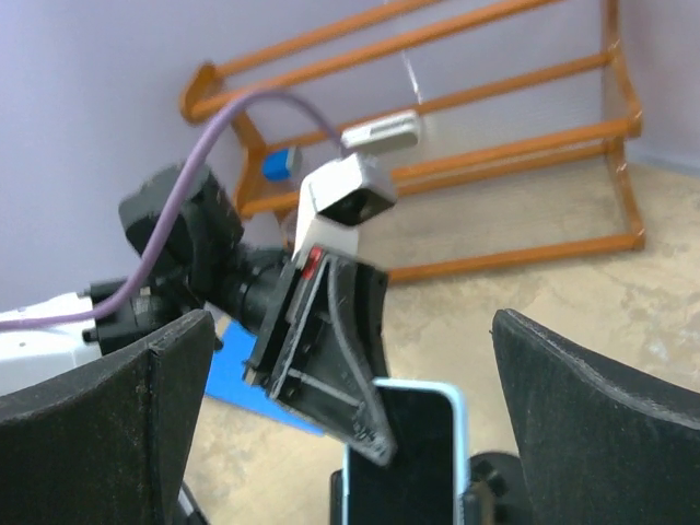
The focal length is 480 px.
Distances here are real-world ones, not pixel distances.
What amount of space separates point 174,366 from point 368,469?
191 mm

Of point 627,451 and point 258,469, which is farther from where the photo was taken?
point 258,469

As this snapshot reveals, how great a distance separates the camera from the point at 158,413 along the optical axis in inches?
4.26

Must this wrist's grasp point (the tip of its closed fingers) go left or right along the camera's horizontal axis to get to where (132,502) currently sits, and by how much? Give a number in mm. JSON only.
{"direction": "left", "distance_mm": 45}

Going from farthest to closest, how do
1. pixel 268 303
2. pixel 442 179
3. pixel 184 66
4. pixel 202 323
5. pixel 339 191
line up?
pixel 442 179 → pixel 184 66 → pixel 268 303 → pixel 339 191 → pixel 202 323

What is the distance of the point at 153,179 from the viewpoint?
1.046ft

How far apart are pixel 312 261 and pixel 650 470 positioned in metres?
0.24

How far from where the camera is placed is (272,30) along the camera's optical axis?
0.67 m

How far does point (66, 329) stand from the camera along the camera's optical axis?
0.33m

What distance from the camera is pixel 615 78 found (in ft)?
1.66

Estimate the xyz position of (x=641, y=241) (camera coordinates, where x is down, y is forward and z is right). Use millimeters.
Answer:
(-24, 532, 332)

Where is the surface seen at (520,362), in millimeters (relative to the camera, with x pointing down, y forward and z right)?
(26, 124, 45)

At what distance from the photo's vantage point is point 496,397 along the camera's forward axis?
0.51m

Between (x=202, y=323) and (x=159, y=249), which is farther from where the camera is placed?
(x=159, y=249)

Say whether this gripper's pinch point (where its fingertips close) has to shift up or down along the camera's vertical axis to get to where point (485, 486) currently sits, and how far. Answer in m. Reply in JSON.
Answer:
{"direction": "down", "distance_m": 0.101}

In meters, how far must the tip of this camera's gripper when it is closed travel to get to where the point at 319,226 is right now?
0.16

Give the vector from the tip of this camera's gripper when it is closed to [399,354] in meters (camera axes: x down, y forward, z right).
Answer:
(0.099, 0.447, 0.062)

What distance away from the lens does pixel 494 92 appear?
0.60m

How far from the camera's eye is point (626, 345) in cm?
49.2

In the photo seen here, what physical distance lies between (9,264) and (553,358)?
66.0cm

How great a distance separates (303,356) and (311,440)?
12.70 inches

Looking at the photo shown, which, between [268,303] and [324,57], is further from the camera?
[324,57]

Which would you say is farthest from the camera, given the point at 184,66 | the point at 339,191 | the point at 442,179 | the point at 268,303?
the point at 442,179

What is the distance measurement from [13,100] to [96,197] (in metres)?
0.14

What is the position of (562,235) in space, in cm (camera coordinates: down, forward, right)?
(-3.4, 60.4, 27.3)

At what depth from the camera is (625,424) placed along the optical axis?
7.6 cm

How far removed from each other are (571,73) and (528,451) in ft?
1.88
